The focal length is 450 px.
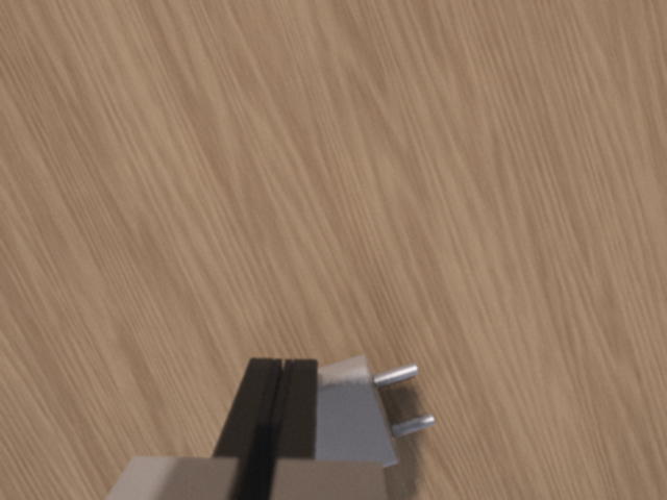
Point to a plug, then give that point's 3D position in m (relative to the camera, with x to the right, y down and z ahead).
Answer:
(360, 413), at (0.008, 0.052, 0.142)

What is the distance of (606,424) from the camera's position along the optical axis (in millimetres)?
159

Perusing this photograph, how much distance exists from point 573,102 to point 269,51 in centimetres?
9.5

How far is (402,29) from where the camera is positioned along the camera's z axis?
0.446ft

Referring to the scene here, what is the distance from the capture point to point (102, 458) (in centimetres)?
16.1

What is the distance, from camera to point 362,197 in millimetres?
145

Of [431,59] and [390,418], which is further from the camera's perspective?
[390,418]

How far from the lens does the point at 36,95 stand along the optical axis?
0.14 meters

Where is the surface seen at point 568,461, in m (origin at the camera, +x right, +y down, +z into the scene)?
(0.084, 0.076, 0.161)

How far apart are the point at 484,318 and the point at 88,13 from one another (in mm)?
157

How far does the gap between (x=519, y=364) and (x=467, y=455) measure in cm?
3.8

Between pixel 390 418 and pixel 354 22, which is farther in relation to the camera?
pixel 390 418

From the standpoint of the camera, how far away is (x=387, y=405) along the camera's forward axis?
0.16 m

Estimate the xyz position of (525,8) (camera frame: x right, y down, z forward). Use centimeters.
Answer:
(5.8, -7.3, 13.5)

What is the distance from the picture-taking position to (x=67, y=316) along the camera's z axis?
15.1 centimetres

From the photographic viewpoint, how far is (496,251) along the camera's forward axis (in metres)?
0.15

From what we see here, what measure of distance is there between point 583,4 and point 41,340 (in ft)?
0.67
